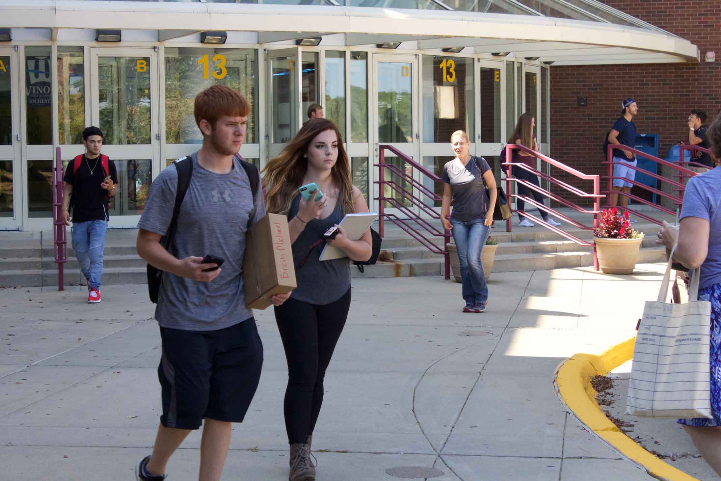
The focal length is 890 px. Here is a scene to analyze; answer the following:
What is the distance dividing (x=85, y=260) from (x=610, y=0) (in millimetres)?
12157

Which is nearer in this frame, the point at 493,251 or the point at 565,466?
the point at 565,466

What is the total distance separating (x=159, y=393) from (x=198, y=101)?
2.71 metres

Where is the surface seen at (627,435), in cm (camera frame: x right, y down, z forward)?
(150, 109, 500)

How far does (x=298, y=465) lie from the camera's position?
4008 millimetres

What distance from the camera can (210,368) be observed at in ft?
11.1

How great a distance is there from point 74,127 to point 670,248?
35.2 feet

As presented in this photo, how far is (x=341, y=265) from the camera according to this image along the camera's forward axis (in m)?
4.18

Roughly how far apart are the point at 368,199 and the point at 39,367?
26.7 ft

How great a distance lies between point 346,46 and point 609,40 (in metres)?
3.94

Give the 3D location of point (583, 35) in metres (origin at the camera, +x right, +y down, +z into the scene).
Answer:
(3.21, -2.94, 12.82)

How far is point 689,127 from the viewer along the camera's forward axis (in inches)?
640

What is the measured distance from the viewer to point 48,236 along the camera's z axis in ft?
38.4

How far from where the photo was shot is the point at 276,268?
3.30 m

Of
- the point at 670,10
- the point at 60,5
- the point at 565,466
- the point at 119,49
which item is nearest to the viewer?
the point at 565,466

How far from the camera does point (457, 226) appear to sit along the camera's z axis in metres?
8.45

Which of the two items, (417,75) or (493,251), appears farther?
(417,75)

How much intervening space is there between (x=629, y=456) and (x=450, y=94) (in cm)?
1094

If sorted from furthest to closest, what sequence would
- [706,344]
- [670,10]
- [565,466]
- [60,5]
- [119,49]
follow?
[670,10] > [119,49] > [60,5] > [565,466] > [706,344]

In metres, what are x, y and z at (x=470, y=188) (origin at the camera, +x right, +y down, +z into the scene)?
(1.01, -0.48, 8.20)

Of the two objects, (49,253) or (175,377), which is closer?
(175,377)

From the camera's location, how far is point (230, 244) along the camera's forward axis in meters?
3.41

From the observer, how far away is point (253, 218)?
3512 millimetres
